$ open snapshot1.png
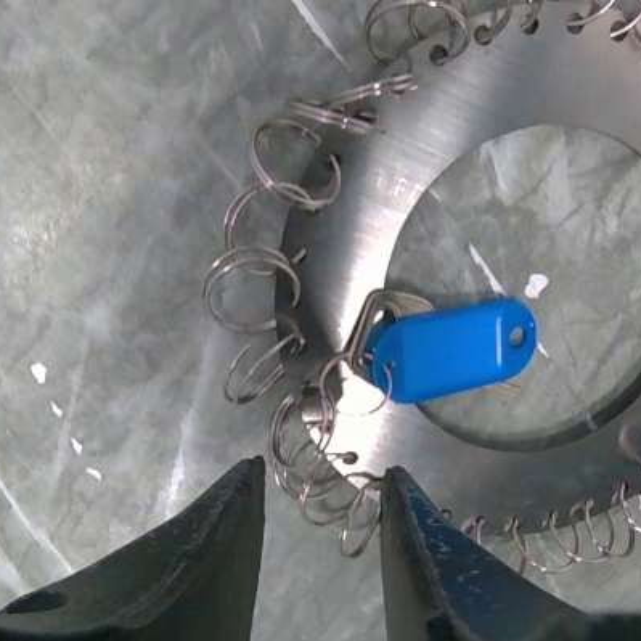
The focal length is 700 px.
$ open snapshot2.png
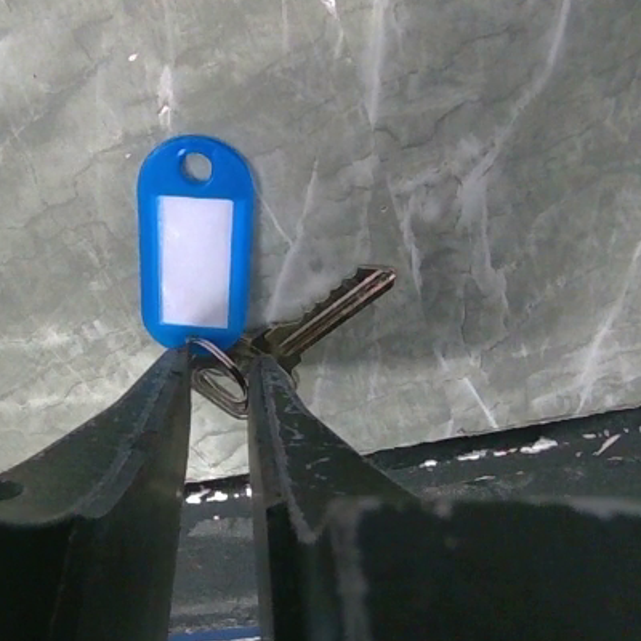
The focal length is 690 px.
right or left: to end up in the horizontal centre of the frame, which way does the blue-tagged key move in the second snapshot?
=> right
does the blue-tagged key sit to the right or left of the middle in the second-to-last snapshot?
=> right
